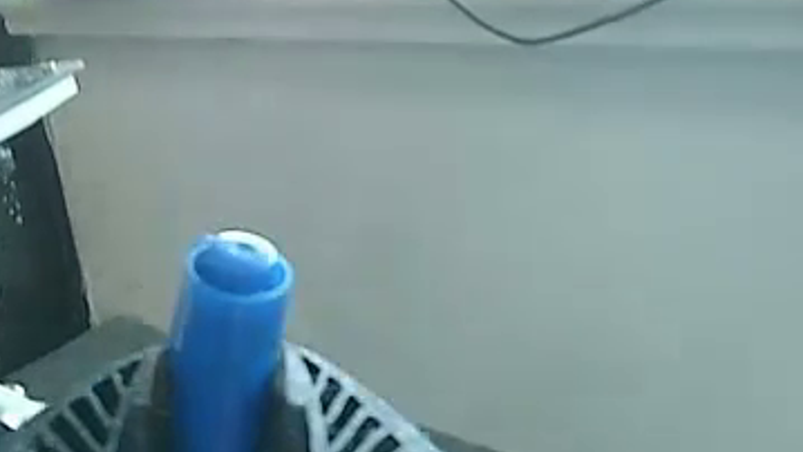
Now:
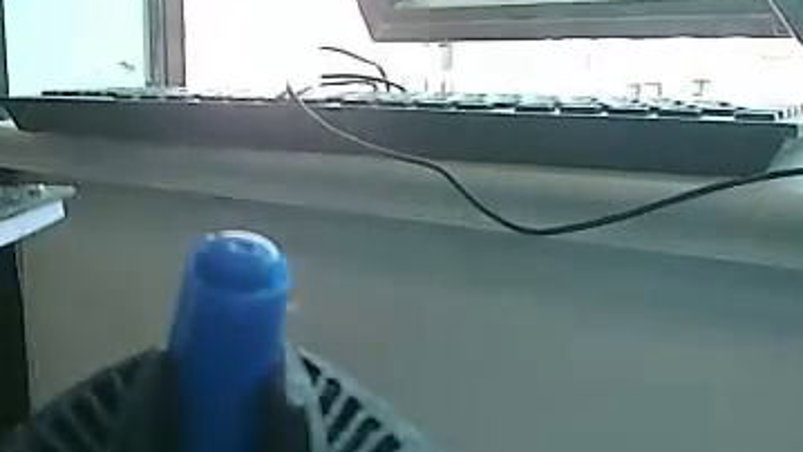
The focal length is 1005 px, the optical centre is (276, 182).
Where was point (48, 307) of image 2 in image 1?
[80, 162]
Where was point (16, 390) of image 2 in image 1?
[63, 246]
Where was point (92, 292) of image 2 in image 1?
[120, 143]
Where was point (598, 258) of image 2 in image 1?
[601, 58]
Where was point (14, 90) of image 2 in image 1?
out of view
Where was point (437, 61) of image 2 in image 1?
out of view
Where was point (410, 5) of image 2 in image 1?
out of view
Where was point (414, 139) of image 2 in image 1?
out of view
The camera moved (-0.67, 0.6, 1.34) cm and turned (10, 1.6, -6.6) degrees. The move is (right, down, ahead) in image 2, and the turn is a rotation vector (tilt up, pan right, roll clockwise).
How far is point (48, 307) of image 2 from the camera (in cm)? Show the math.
Same point in image 1: (80, 162)
Lens distortion: small
Corrected for the turn = (80, 162) rotated by (-10, -1.6, 6.6) degrees = (42, 314)
Shift in y = 314 - 307 = 7 px, too small to triangulate
Depth ≈ 65.3 cm
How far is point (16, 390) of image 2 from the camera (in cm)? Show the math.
Same point in image 1: (63, 246)
Lens distortion: small
Corrected for the turn = (63, 246) rotated by (-10, -1.6, 6.6) degrees = (11, 399)
Shift in y = 399 - 390 = 9 px, too small to triangulate
Depth ≈ 65.8 cm
